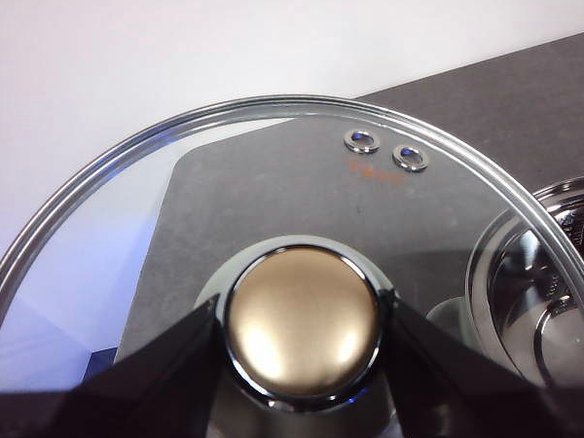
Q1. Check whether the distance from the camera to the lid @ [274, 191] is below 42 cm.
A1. No

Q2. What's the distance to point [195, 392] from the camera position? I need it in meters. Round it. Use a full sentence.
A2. From the lens, point [195, 392] is about 0.10 m away.

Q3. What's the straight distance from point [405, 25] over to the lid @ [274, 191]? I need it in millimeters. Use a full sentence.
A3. From point [405, 25] to the lid @ [274, 191] it is 345 mm.

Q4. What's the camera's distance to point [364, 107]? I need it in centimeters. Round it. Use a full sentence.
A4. The range from the camera to point [364, 107] is 19 cm.

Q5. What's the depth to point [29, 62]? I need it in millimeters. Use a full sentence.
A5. From where the picture was taken, point [29, 62] is about 743 mm away.

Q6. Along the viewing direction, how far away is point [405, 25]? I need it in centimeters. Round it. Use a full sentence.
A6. In this image, the depth of point [405, 25] is roughly 72 cm.

